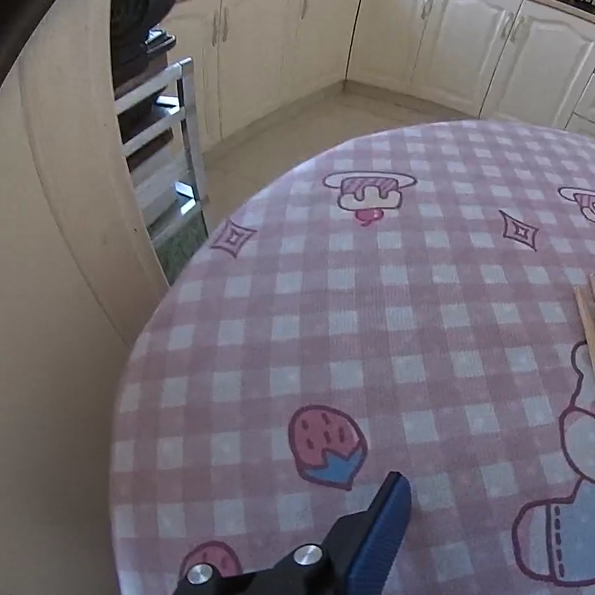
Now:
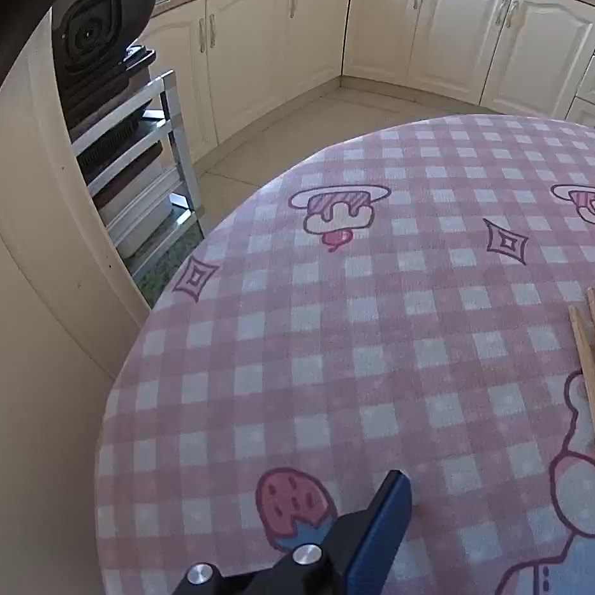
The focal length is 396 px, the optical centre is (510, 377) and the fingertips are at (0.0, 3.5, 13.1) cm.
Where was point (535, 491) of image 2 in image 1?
[546, 438]
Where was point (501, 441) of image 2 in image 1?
[516, 393]
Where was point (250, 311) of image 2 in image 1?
[288, 270]
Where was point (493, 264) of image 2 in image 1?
[508, 248]
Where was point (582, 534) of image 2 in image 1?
[588, 479]
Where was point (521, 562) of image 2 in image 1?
[535, 500]
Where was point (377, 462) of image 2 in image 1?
[406, 402]
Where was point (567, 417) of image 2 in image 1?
[573, 378]
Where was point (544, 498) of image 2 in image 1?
[555, 445]
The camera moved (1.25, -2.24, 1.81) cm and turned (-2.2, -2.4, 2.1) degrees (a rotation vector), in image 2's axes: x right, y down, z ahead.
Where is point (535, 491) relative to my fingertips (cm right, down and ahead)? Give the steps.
In image 1: (546, 438)
Lens distortion: small
With the camera's turn undone = (546, 438) rotated by (2.2, 2.4, -2.1) degrees = (565, 421)
Disparity in y = 421 - 491 = -70 px
Pixels from centre = 421 - 377 = 44 px
Depth = (focal length · move down - pixels from centre · move ahead) / disparity = (396 · (-2.24) - 44 · 1.81) / (-70) = (-887.04 - 79.64) / (-70) = -966.68 / (-70) = 13.8 cm
Right of the camera = (x - centre x) · depth / focal length = (535 - 510) · 13.8 / 396 = 0.9 cm
Down from the camera = (y - centre y) · depth / focal length = (491 - 377) · 13.8 / 396 = 4.0 cm
Offset = (right, down, depth) - fingertips = (0.9, 4.0, 13.8) - (0.0, 3.5, 13.1) = (0.9, 0.5, 0.7) cm
Would closing now pinch that exact spot? maybe
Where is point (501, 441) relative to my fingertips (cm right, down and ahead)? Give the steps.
In image 1: (516, 393)
Lens distortion: small
With the camera's turn undone = (516, 393) rotated by (2.2, 2.4, -2.1) degrees = (533, 377)
Disparity in y = 377 - 441 = -64 px
Pixels from centre = 377 - 377 = 0 px
Depth = (focal length · move down - pixels from centre · move ahead) / disparity = (396 · (-2.24) - 0 · 1.81) / (-64) = (-887.04 - 0) / (-64) = -887.04 / (-64) = 13.9 cm
Right of the camera = (x - centre x) · depth / focal length = (501 - 510) · 13.9 / 396 = -0.3 cm
Down from the camera = (y - centre y) · depth / focal length = (441 - 377) · 13.9 / 396 = 2.2 cm
Offset = (right, down, depth) - fingertips = (-0.3, 2.2, 13.9) - (0.0, 3.5, 13.1) = (-0.3, -1.3, 0.8) cm
Would closing now pinch that exact spot? maybe
